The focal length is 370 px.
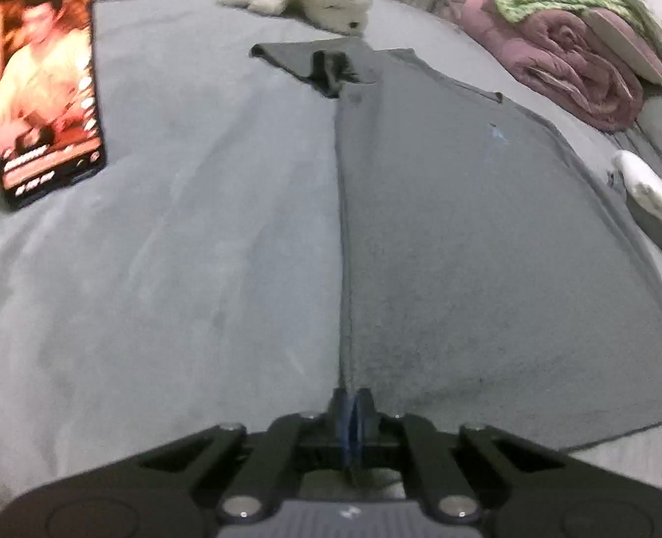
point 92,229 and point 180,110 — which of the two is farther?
point 180,110

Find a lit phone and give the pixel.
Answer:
[42, 87]

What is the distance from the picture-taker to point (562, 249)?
285mm

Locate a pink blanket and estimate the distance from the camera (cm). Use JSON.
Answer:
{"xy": [574, 72], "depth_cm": 79.5}

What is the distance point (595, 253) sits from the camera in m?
0.31

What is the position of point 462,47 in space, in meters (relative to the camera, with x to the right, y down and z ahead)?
(0.350, -0.627, 0.849)

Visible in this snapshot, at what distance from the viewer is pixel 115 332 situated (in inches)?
5.25

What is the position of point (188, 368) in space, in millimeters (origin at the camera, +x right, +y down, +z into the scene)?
(-56, 38, 134)

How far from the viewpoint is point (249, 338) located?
15.1 cm

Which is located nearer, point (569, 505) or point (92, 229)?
point (569, 505)

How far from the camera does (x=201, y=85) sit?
27.6cm

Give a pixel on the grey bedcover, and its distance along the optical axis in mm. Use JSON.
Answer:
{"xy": [155, 285], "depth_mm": 153}

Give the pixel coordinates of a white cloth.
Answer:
(658,195)

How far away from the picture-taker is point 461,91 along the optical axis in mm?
492

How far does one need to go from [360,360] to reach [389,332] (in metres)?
0.02

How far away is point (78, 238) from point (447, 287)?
7.98 inches

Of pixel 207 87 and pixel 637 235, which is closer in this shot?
pixel 207 87

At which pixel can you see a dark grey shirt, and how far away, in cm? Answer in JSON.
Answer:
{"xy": [477, 239], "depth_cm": 24.6}

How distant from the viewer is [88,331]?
129 millimetres

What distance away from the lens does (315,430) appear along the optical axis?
3.83 inches

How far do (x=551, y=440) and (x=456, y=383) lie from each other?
0.225 ft

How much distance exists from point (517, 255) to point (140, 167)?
263 mm
